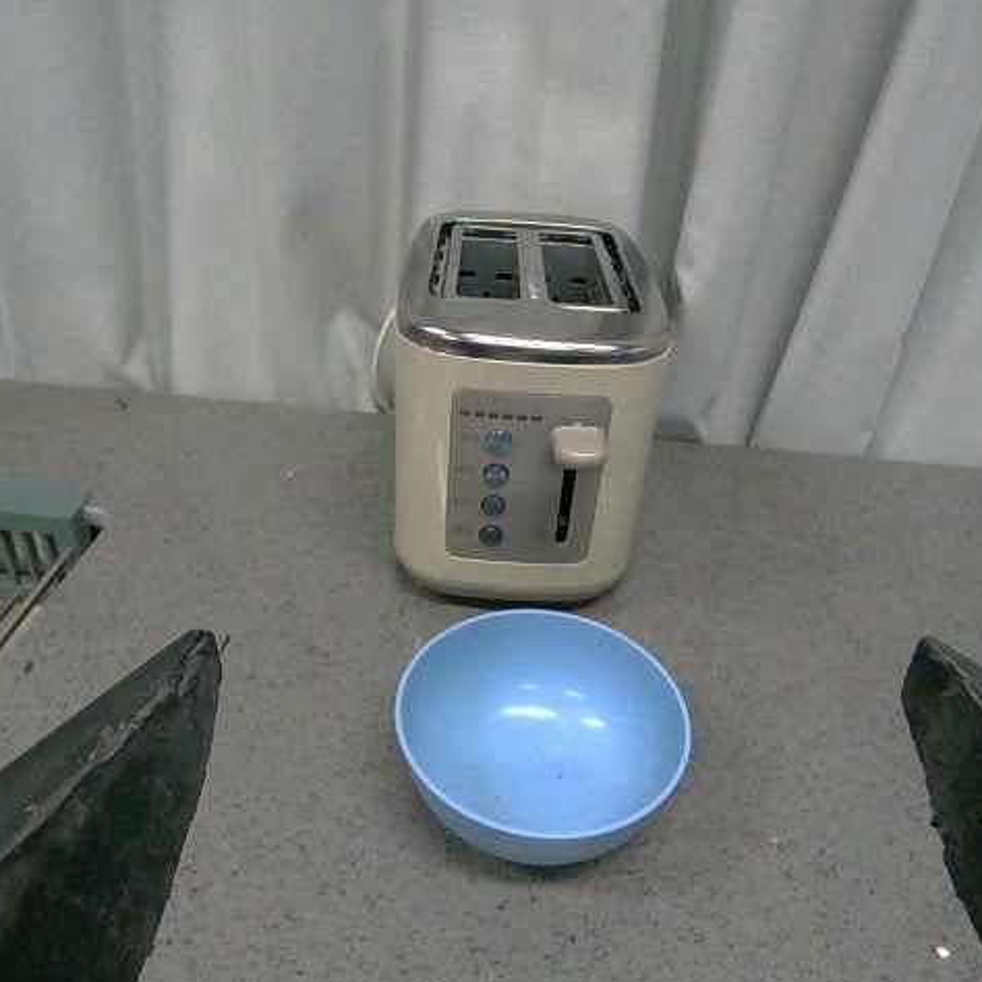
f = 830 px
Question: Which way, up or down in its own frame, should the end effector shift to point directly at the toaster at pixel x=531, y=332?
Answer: down

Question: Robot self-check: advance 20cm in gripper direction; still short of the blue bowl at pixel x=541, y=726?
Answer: yep

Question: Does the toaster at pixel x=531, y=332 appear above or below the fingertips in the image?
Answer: above

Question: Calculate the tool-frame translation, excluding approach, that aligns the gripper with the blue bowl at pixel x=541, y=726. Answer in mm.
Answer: 24mm right and 250mm down

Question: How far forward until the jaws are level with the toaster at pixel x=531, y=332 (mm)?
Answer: 330mm

